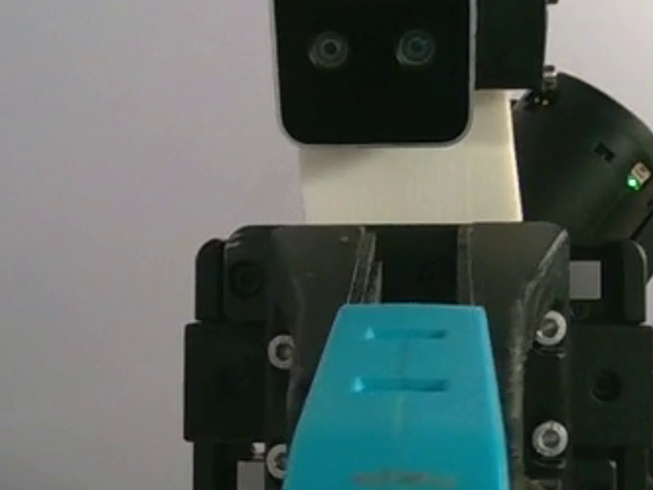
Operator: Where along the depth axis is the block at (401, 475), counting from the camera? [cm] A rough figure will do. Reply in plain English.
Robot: The block at (401, 475) is at a depth of 6 cm.
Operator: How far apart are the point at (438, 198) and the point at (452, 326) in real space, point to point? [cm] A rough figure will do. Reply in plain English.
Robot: Measured in 3D, the distance from the point at (438, 198) to the point at (452, 326) is 11 cm.
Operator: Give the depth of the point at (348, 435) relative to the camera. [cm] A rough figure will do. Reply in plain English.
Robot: Relative to the camera, the point at (348, 435) sits at a depth of 7 cm.
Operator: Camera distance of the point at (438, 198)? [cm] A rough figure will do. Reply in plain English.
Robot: The point at (438, 198) has a depth from the camera of 19 cm.
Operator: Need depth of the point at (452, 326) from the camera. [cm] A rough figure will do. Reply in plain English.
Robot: In camera coordinates, the point at (452, 326) has a depth of 9 cm.
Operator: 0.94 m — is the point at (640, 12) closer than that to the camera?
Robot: yes
